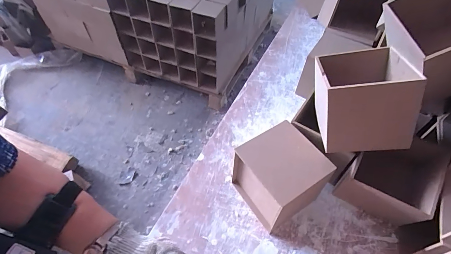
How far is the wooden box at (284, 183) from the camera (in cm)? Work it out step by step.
Edge pixels: (244, 199), (315, 146)
Real size ≈ 14.6 cm
Apparent size = sqrt((315 - 244)^2 + (199 - 146)^2) = 89 px
Focal length ≈ 270 px
Distance = focal length * real size / apparent size = 270 * 14.6 / 89 = 44.3 cm
